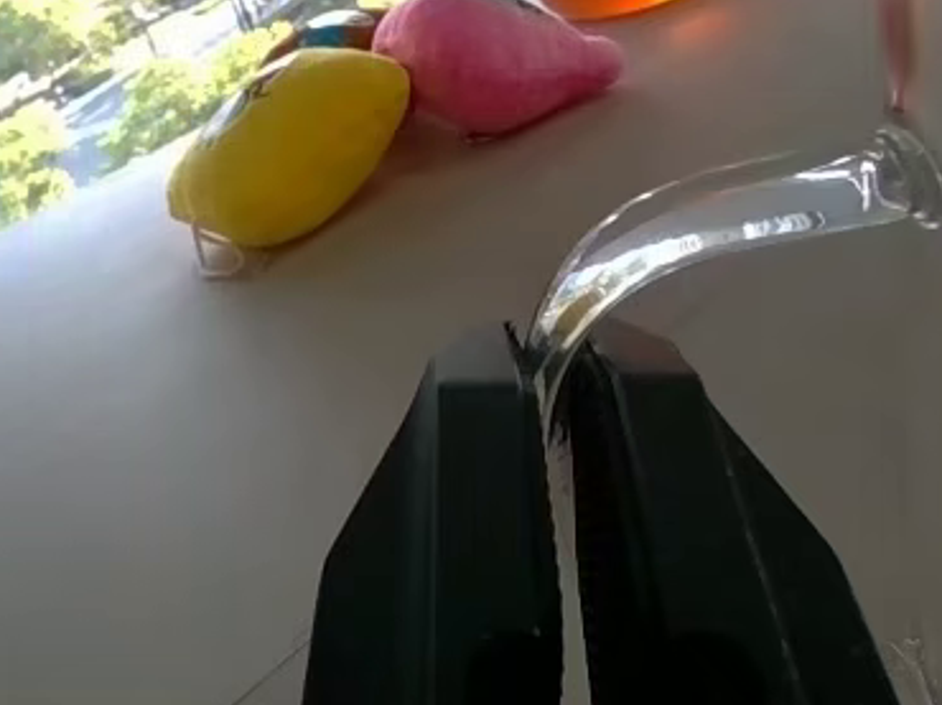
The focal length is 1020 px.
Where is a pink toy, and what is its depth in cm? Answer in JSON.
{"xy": [490, 57], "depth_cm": 38.7}
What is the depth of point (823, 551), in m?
0.068
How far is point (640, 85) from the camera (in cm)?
39.5
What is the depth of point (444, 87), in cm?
39.5
